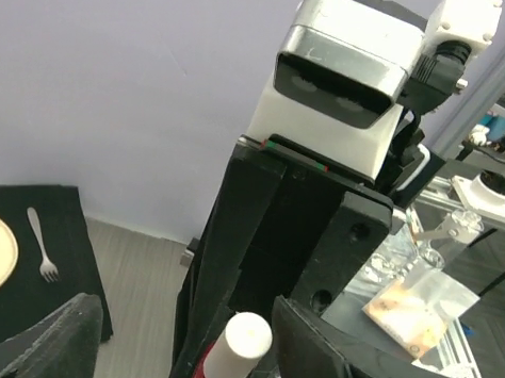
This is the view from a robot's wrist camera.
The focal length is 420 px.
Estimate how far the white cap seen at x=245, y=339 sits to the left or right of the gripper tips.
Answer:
Right by 0.018m
